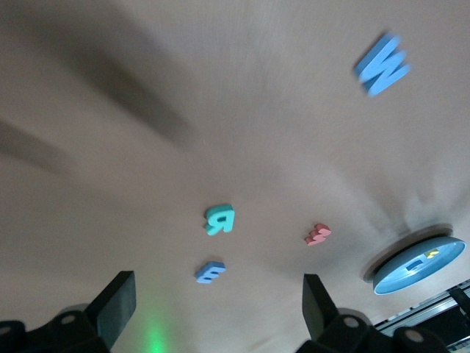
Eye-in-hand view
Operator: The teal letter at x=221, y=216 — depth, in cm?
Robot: It's roughly 27.6 cm from the lens.
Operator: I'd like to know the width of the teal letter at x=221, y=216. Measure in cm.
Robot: Just about 2.5 cm.
